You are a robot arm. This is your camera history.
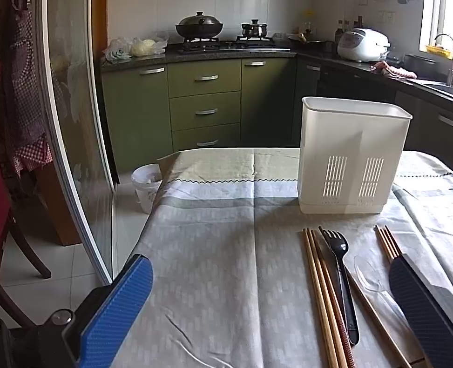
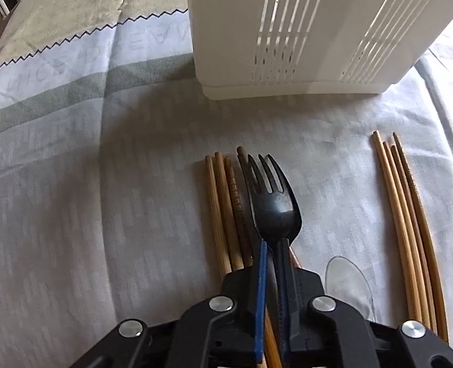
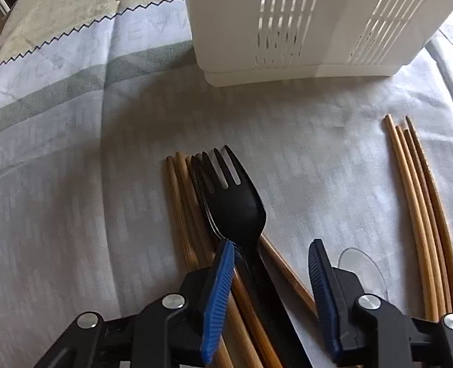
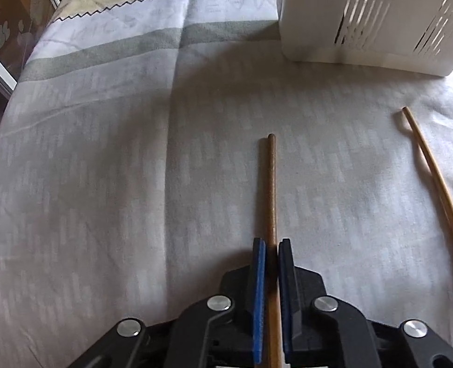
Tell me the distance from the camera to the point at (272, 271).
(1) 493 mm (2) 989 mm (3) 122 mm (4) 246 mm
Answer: 3
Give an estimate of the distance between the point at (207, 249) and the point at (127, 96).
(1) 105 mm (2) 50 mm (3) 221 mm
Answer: 1
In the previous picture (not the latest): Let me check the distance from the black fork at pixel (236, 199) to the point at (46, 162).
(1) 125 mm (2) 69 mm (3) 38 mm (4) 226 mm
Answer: 1
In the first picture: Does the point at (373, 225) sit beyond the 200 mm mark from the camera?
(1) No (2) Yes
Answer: 2
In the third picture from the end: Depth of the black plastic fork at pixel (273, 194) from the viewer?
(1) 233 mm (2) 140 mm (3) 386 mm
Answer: 2
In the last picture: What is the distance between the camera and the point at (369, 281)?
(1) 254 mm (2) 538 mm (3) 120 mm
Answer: 3
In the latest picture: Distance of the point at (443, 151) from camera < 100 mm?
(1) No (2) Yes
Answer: 1
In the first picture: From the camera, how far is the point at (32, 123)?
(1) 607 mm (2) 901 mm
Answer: 2
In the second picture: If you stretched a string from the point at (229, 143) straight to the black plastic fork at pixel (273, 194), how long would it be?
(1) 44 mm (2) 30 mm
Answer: 1
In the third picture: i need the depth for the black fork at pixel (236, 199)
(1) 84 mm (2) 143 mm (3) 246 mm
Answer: 2
